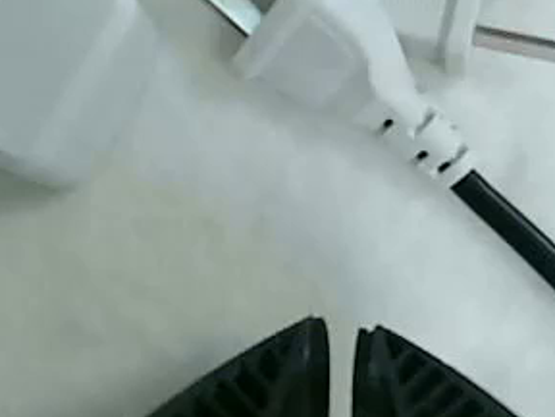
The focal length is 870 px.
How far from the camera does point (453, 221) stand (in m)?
0.14

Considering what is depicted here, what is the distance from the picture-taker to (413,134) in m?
0.13

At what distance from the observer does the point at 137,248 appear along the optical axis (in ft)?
0.46

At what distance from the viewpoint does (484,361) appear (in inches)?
5.30

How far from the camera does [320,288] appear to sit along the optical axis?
0.14 m

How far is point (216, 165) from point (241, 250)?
0.01 metres

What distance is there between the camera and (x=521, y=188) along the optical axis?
13.7 cm

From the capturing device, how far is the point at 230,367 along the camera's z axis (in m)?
0.12

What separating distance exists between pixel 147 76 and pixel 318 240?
0.04m

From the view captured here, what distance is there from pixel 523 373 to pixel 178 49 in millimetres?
76

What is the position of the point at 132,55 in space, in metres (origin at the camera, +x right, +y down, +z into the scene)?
(-0.020, -0.022, 0.128)

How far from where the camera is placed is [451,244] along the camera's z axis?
137mm

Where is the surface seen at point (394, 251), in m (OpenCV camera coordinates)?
(0.019, 0.007, 0.137)

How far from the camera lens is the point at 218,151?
5.54 inches

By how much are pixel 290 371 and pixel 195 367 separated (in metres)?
0.02

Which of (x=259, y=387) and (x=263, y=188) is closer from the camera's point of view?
(x=259, y=387)

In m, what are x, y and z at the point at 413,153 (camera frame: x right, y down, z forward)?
(0.021, -0.009, 0.134)

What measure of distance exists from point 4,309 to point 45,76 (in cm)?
4.0

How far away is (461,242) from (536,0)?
0.04m

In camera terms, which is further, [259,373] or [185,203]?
[185,203]
